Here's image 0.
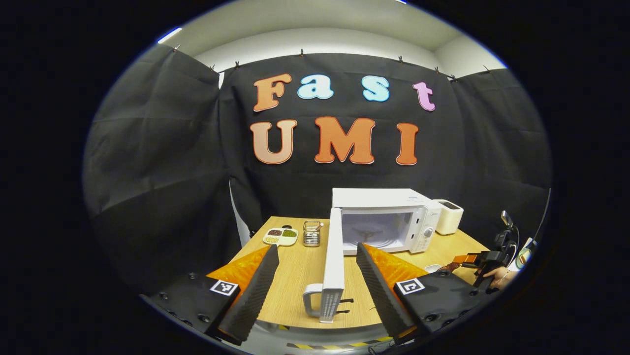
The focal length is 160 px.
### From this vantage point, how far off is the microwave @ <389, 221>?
Depth: 690 millimeters.

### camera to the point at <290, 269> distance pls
The depth is 486 millimeters.

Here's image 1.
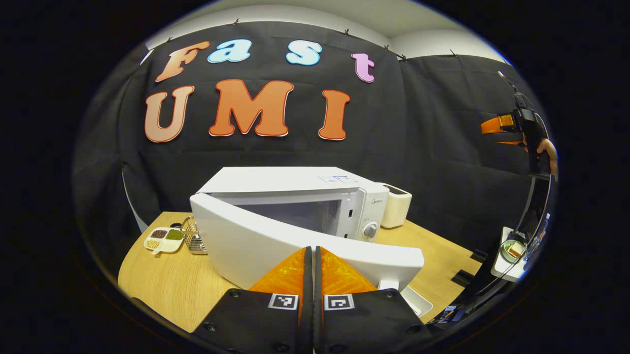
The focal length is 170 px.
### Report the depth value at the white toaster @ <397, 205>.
Roughly 571 millimeters.

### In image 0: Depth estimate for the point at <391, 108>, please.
820 millimeters or so.

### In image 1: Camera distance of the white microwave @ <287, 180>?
Roughly 373 millimeters.

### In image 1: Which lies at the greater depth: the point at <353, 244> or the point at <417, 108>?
I think the point at <417, 108>.

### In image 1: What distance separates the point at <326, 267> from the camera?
Estimated at 105 millimeters.

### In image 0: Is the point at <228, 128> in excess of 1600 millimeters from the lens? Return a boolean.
False

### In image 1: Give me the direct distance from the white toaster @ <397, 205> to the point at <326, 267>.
The distance is about 562 millimeters.

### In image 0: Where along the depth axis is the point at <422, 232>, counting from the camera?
I'd estimate 454 millimeters.

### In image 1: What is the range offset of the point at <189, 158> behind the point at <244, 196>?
The point at <189, 158> is farther by 300 millimeters.

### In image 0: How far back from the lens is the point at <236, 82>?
876 millimeters or so.

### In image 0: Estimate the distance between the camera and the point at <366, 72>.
I'd estimate 783 millimeters.

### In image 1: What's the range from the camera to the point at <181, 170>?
That's 576 millimeters.

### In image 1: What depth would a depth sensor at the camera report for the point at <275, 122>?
685 millimeters.

